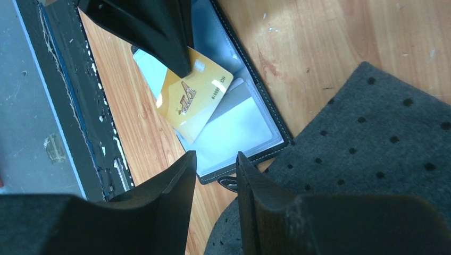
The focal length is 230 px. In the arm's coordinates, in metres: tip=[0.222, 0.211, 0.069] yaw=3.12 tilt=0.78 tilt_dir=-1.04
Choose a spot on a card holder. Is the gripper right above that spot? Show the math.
Card holder: pixel (244, 127)
Going straight down, the gripper lands at: (242, 139)
Gap right in the picture ≈ 0.003 m
Gap up in the picture ≈ 0.009 m
Picture right, in the arm's axes = (cos(yaw), sin(yaw)) = (cos(3.12), sin(3.12)) = (-1.000, 0.022)
Picture up, in the arm's axes = (-sin(yaw), cos(yaw)) = (-0.022, -1.000)
Move = gap right × picture right + gap up × picture up = 0.003 × (-1.000, 0.022) + 0.009 × (-0.022, -1.000) = (-0.003, -0.009) m
Goal = tip + move = (0.222, 0.211) + (-0.003, -0.009) = (0.219, 0.202) m
Distance to move = √((-0.003)² + (-0.009)²) = 0.009 m
Lined up (within 0.02 m)? 0.009 < 0.02, so yes
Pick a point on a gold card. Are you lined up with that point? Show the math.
Gold card: pixel (191, 94)
Going straight down, the gripper lands at: (242, 139)
Gap right in the picture ≈ -0.043 m
Gap up in the picture ≈ 0.035 m
Picture right, in the arm's axes = (cos(yaw), sin(yaw)) = (cos(3.12), sin(3.12)) = (-1.000, 0.022)
Picture up, in the arm's axes = (-sin(yaw), cos(yaw)) = (-0.022, -1.000)
Move = gap right × picture right + gap up × picture up = -0.043 × (-1.000, 0.022) + 0.035 × (-0.022, -1.000) = (0.042, -0.036) m
Goal = tip + move = (0.222, 0.211) + (0.042, -0.036) = (0.264, 0.175) m
Distance to move = √(0.042² + (-0.036)²) = 0.055 m
Lined up (within 0.02 m)? 0.055 ≥ 0.02, so no
